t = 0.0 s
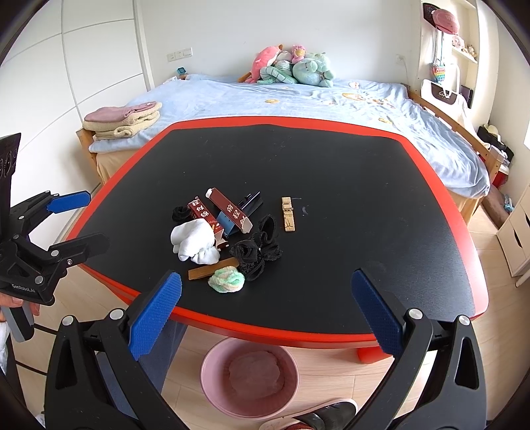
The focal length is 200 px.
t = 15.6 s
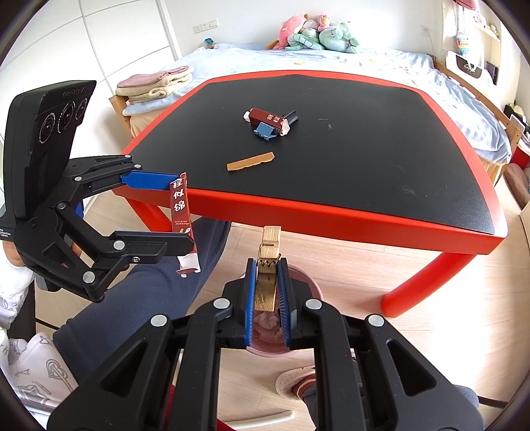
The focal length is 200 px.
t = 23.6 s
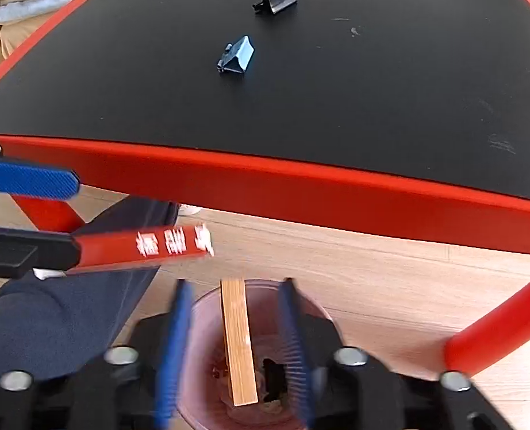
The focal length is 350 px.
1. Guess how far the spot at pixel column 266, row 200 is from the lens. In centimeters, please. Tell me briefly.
It's 20.7 centimetres away.
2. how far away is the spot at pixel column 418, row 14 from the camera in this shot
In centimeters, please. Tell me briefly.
Close to 28.1 centimetres.
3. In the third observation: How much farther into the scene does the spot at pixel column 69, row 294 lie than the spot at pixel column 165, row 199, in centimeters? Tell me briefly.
Something like 7.8 centimetres.
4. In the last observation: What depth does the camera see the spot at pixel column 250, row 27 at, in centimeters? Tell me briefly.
28.3 centimetres.
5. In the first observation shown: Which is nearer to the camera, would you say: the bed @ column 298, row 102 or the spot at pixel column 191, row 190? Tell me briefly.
Looks like the spot at pixel column 191, row 190.
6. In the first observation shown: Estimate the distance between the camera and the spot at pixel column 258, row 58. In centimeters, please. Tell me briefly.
Around 111.2 centimetres.
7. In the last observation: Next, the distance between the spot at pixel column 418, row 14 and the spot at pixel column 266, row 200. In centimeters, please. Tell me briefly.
Somewhere around 25.0 centimetres.
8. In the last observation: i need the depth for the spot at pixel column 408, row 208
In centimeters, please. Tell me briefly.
About 18.2 centimetres.
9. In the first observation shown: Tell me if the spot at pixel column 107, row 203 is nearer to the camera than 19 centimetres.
No
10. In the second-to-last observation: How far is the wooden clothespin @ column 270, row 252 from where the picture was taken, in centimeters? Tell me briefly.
About 12.7 centimetres.
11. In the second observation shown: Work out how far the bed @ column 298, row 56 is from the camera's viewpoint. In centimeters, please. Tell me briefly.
Maybe 89.4 centimetres.
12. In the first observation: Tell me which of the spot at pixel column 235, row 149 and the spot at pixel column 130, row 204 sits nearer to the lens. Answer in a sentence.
It looks like the spot at pixel column 130, row 204 is nearer.
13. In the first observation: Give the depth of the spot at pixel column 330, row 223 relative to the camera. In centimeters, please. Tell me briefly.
It's 25.5 centimetres away.
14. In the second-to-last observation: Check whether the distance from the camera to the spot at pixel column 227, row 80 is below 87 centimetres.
Yes
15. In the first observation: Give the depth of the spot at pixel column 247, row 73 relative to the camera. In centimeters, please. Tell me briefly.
Somewhere near 127.7 centimetres.
